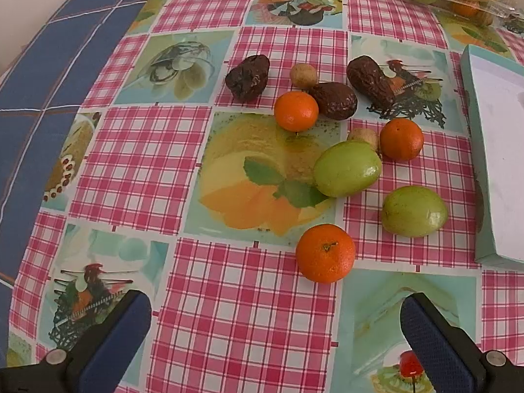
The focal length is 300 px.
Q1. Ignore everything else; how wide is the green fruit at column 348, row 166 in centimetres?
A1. 4.8 cm.

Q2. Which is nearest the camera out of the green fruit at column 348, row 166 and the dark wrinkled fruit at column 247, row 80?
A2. The green fruit.

